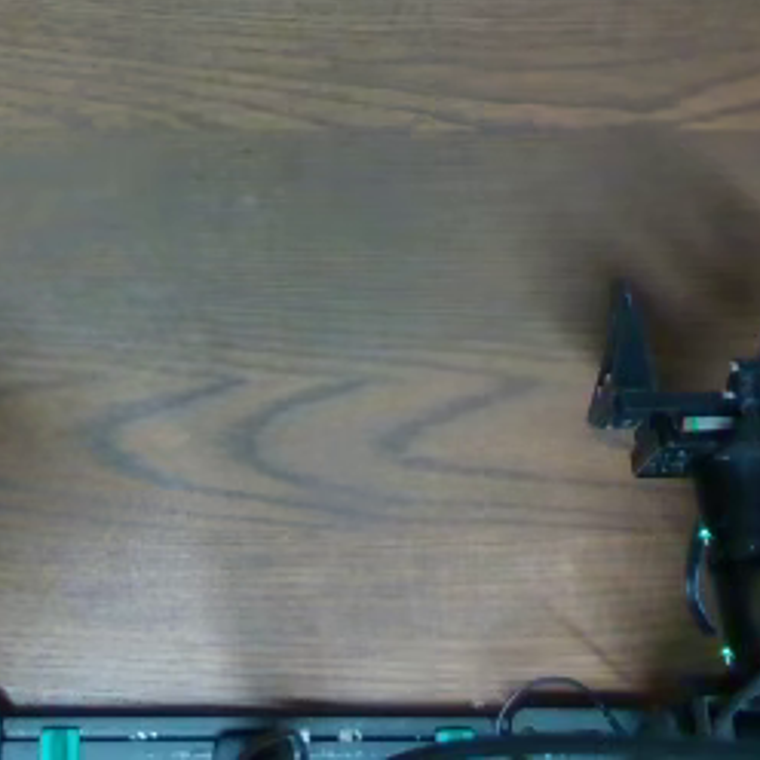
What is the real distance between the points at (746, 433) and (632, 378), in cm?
5.9
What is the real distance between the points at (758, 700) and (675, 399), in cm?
14.3
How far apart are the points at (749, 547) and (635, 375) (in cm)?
9.6
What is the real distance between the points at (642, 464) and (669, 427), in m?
0.046
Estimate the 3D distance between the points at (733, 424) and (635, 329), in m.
0.069
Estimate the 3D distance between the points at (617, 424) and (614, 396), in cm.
3.2
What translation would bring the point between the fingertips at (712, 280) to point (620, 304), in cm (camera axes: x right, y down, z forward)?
-5.4, 1.3, -1.2
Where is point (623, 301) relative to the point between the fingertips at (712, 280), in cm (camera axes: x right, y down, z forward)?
-5.4, 1.1, -1.6
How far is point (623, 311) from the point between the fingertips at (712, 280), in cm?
6.1
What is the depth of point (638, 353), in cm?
71.8
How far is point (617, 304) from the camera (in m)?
0.760
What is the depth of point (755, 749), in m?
0.633
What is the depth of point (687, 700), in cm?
71.9
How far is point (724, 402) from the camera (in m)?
0.698
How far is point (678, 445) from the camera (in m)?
0.698
